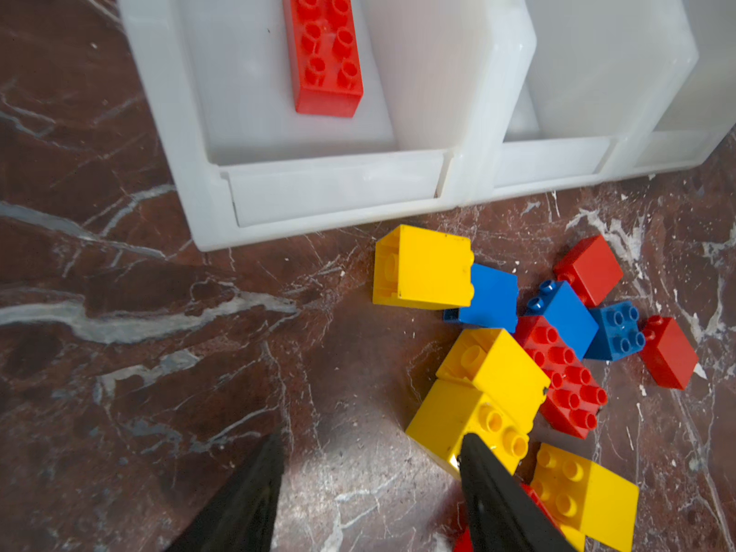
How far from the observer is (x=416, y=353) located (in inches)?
6.65

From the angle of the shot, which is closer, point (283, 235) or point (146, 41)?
point (146, 41)

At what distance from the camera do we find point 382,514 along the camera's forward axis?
15.1cm

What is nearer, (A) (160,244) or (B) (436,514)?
(A) (160,244)

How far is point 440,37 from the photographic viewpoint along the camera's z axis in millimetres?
134

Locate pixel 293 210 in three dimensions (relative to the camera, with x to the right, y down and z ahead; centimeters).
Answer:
(-2.9, -2.4, 12.1)

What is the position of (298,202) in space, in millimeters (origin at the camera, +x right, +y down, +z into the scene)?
(-27, -27, 120)

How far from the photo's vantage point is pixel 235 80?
0.153 meters

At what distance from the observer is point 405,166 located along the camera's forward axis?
0.434 feet

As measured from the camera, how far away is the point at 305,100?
154 millimetres

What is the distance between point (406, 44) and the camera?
6.13 inches

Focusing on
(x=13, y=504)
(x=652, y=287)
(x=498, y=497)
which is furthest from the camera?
(x=652, y=287)

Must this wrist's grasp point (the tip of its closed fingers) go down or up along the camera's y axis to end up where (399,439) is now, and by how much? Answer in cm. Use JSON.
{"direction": "down", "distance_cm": 2.8}

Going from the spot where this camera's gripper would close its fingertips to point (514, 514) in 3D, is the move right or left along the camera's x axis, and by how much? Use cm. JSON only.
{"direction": "right", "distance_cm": 2.9}

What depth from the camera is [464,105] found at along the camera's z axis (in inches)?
5.07

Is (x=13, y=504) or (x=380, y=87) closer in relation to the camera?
(x=13, y=504)

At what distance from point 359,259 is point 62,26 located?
159 mm

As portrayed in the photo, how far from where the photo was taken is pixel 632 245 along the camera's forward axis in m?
0.249

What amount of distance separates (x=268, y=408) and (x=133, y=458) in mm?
51

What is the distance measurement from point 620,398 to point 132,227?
0.309m

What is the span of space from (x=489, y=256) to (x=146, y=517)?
204 millimetres

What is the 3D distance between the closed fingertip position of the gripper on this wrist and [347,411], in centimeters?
6.0

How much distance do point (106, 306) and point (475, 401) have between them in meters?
0.158

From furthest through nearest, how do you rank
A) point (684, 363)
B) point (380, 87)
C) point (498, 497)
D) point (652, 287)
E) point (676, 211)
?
point (676, 211) → point (652, 287) → point (684, 363) → point (380, 87) → point (498, 497)

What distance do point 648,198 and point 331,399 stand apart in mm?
309

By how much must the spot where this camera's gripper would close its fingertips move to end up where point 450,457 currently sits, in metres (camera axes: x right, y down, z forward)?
(0.033, 0.019, 0.033)

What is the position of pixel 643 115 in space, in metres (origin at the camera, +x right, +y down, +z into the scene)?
(0.156, -0.085, 0.173)
